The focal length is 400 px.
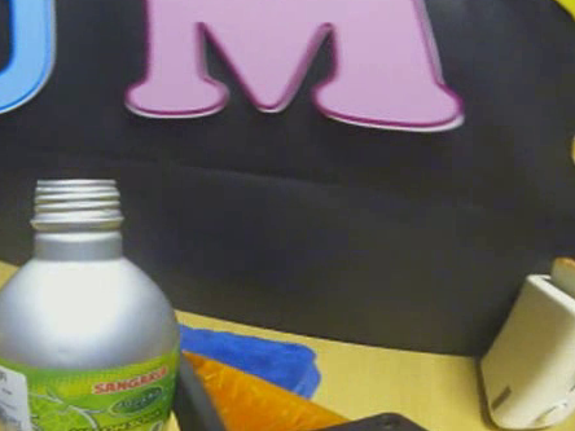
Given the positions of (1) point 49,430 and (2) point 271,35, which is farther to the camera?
(2) point 271,35

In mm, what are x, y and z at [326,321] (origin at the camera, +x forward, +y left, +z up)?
(510, -65, -153)

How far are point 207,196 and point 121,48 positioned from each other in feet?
0.815

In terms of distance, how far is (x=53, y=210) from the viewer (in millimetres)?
99

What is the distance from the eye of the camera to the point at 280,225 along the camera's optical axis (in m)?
0.486

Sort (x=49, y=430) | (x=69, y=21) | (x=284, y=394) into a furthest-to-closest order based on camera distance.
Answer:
(x=69, y=21), (x=284, y=394), (x=49, y=430)

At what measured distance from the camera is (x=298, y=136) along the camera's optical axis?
46.2 cm

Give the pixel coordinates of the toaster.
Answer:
(560,347)

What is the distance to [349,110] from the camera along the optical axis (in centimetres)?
45.2

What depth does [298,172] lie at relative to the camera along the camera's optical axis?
1.551 feet

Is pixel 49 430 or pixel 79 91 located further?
pixel 79 91

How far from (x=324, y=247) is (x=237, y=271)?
0.119 metres

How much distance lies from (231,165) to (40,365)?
1.340ft

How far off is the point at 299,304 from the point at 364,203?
16.6 cm

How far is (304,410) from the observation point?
0.108 m

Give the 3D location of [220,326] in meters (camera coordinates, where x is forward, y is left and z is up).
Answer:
(0.490, 0.080, -0.162)

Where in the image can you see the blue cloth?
(273, 360)

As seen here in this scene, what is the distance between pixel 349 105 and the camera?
45.0cm

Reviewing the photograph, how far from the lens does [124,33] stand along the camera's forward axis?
0.435m
